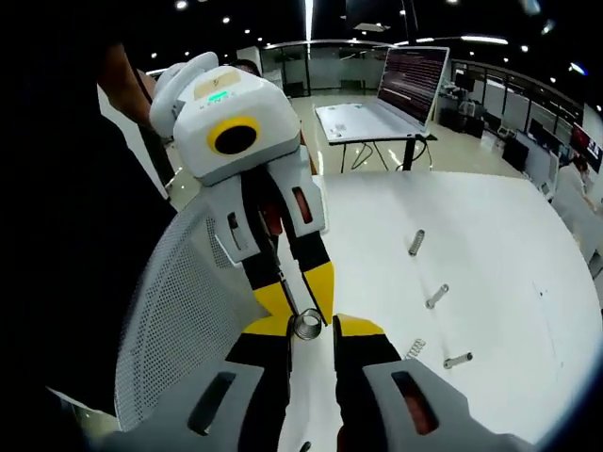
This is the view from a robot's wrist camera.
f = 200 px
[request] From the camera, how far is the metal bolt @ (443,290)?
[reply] 0.220m
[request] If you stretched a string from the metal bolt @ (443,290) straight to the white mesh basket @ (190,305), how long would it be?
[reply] 0.340m
